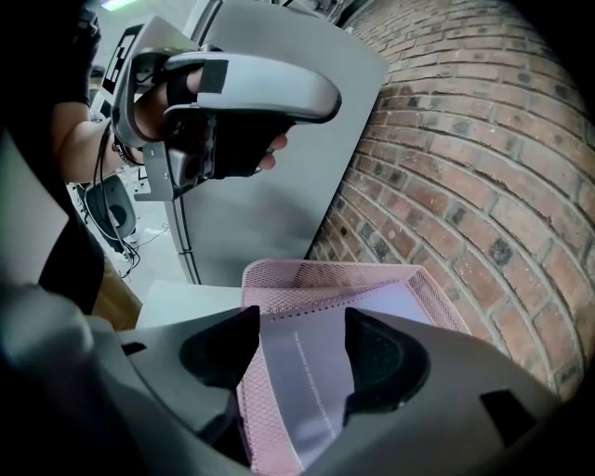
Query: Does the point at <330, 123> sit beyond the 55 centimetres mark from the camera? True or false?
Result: False.
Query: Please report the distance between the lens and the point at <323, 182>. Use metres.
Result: Around 0.440 metres.
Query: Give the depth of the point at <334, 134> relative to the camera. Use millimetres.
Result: Around 343 millimetres.
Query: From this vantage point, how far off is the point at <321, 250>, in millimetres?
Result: Around 657 millimetres.
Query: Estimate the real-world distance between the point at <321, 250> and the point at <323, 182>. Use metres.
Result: Around 0.326 metres.
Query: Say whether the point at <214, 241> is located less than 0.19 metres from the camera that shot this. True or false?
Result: False.
